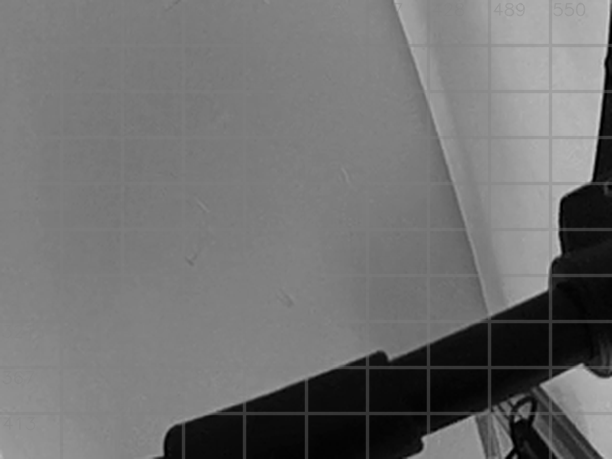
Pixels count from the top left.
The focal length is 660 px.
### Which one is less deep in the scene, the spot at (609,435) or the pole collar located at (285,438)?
the pole collar located at (285,438)

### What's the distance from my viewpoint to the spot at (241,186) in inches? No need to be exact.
21 inches

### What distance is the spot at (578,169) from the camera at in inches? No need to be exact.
12 inches

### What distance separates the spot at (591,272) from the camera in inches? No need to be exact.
4 inches

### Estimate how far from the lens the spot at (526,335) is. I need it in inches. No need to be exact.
4 inches

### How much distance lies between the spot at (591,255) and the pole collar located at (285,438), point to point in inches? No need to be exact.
2 inches

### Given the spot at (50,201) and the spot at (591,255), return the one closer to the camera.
the spot at (591,255)

